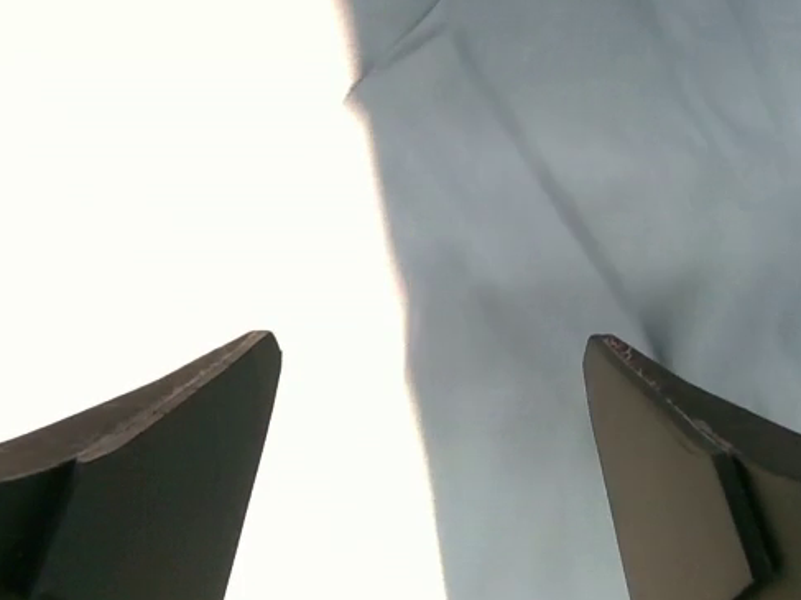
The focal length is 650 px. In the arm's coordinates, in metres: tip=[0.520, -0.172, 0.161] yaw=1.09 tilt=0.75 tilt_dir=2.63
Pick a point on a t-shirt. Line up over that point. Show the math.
T-shirt: pixel (676, 148)
Going straight down, the gripper lands at: (435, 271)
Gap right in the image ≈ 0.102 m
Gap up in the image ≈ 0.053 m
Image right, in the arm's axes = (cos(yaw), sin(yaw)) = (cos(1.09), sin(1.09)) = (0.462, 0.887)
Image up, in the arm's axes = (-sin(yaw), cos(yaw)) = (-0.887, 0.462)
Move = gap right × image right + gap up × image up = 0.102 × (0.462, 0.887) + 0.053 × (-0.887, 0.462) = (0.000, 0.115) m
Target = tip + move = (0.520, -0.172) + (0.000, 0.115) = (0.520, -0.057) m
Distance to move = √(0.000² + 0.115²) = 0.115 m
Lined up before the move (within 0.02 m)? 0.115 ≥ 0.02, so no
